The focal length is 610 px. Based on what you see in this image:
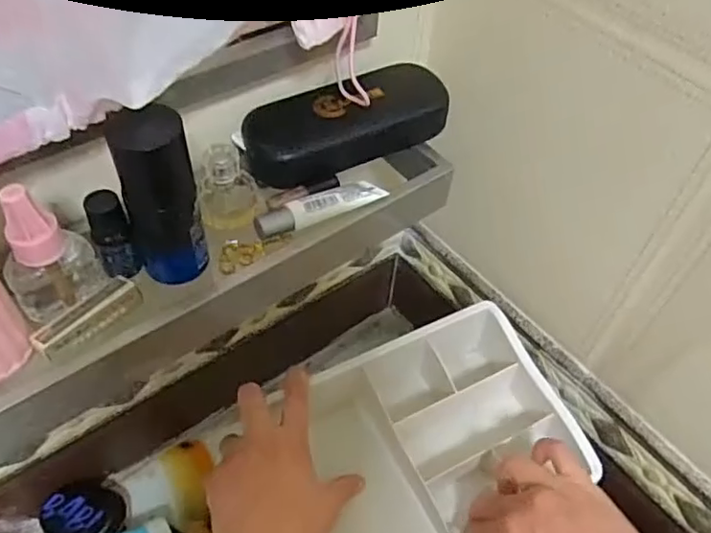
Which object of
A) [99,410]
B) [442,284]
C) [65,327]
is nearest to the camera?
[65,327]

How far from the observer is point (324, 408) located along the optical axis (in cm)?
49.6

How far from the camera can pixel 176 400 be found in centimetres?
73.5

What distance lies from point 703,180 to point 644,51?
93 millimetres

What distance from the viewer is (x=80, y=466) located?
26.65 inches

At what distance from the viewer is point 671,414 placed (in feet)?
1.743

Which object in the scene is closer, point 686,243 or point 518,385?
point 686,243

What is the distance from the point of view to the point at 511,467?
17.26 inches

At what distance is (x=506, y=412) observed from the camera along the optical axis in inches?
21.38

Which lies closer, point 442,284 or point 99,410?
point 99,410

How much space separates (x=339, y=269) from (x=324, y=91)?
28.2 centimetres

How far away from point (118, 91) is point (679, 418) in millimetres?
502

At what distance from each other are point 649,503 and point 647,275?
0.863 ft

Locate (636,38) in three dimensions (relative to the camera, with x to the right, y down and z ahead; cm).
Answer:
(18.1, -14.6, 39.5)

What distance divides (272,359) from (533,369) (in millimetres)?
368

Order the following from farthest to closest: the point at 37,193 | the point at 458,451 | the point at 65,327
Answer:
the point at 458,451, the point at 37,193, the point at 65,327

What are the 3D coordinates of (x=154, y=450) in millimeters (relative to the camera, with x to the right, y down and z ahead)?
(-234, 214, 718)

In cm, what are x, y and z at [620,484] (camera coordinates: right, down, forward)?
(26.5, 21.8, 61.5)

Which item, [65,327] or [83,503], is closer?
[65,327]

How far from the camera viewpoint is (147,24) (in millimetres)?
307

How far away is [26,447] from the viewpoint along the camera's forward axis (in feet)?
1.843

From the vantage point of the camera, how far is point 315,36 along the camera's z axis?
15.01 inches

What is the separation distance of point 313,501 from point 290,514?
33 millimetres
